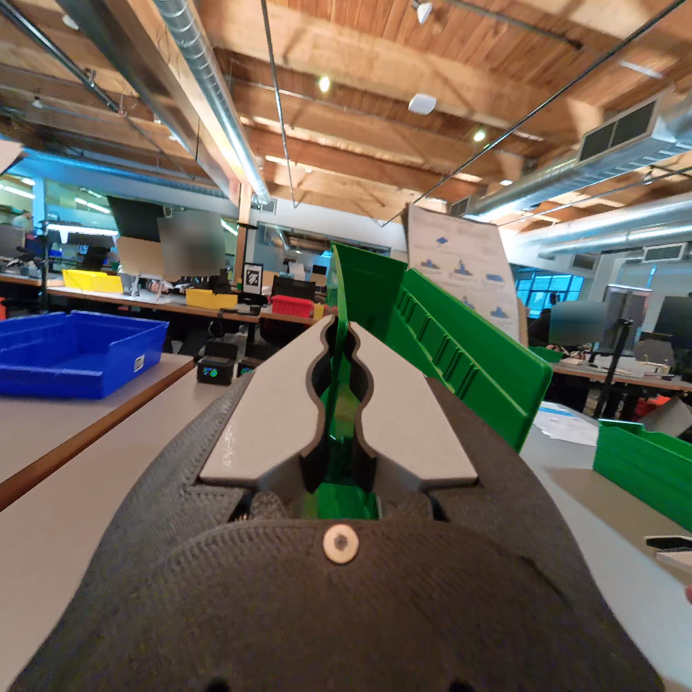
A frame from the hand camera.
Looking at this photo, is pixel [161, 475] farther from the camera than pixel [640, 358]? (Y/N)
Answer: N
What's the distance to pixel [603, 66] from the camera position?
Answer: ~2.77 m
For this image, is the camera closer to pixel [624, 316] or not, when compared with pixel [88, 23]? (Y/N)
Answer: Y
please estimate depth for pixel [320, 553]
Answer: ~0.05 m
